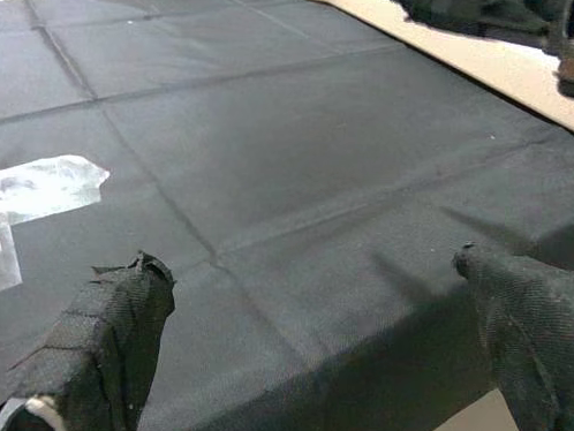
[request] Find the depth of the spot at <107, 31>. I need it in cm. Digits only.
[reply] 49.0
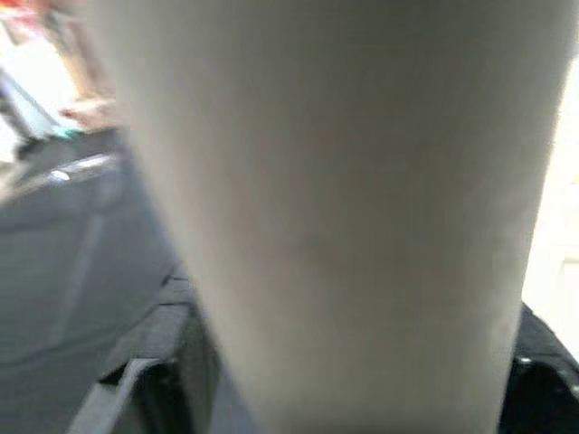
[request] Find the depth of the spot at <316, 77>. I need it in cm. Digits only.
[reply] 3.5
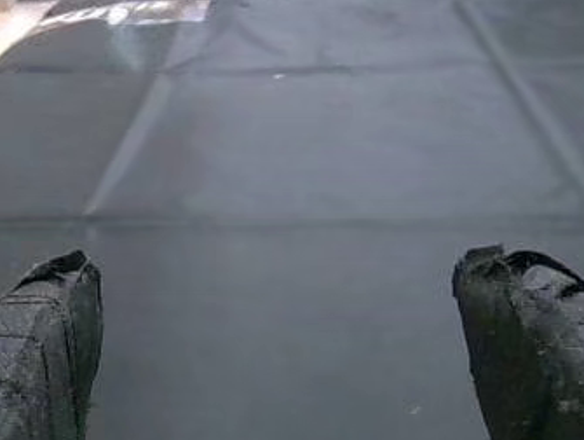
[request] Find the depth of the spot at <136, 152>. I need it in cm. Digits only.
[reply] 38.2
